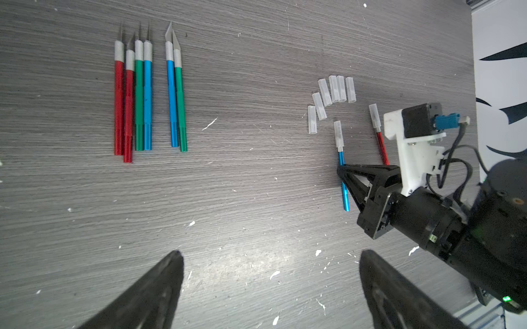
| forward reach from the jaw tips to the whitish protective cap at [326, 97] | 10 inches |
| the whitish protective cap at [326, 97] offset from gripper (L/R) | right: 4 inches |
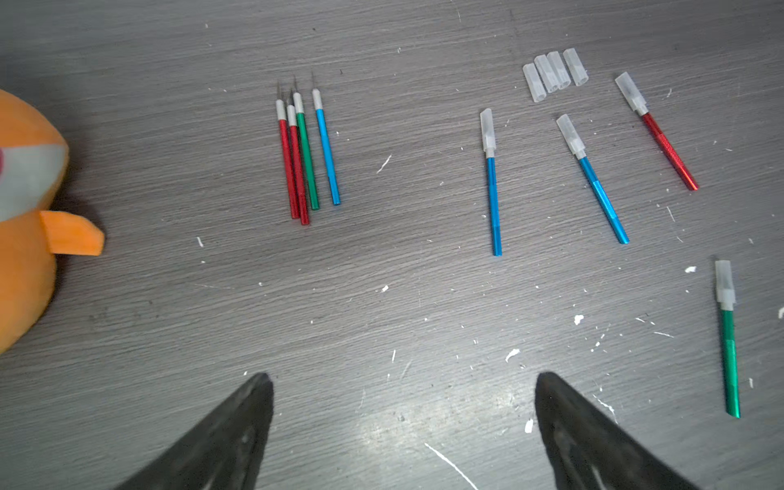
| forward reach from the jaw tips to the translucent protective cap at [564, 123] | 10 inches |
| the whitish protective cap at [624, 80] offset from gripper (L/R) | right: 10 inches |
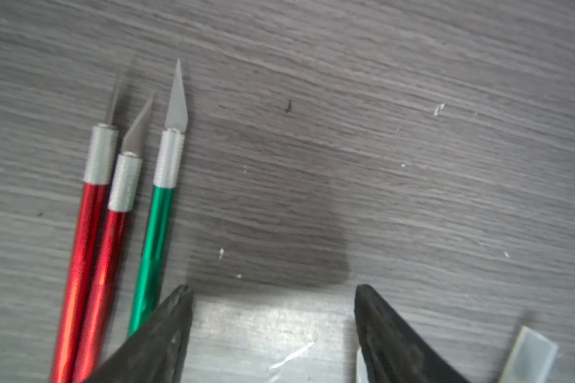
| the green knife offset from gripper (L/R) | left: 2 inches |
